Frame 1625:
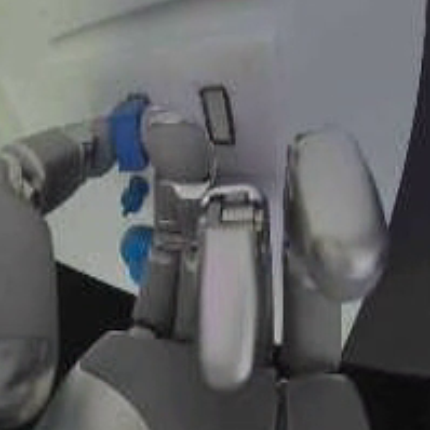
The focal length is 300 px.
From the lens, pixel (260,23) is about 9.3 centimetres away.
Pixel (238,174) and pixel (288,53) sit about 5.1 centimetres from each other.
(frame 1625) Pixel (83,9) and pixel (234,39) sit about 6.3 centimetres from each other.
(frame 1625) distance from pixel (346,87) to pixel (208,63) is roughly 5.2 centimetres
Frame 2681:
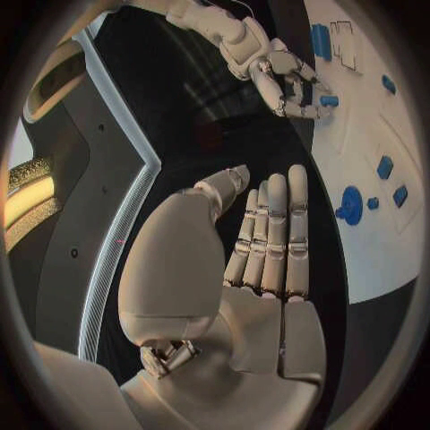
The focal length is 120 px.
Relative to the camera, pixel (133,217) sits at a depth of 128.3 centimetres.
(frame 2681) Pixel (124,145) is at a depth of 112.1 centimetres.
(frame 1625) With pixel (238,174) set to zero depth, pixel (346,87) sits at -3.6 centimetres.
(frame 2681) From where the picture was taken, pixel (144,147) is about 135.5 centimetres away.
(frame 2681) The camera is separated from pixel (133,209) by 128.3 centimetres.
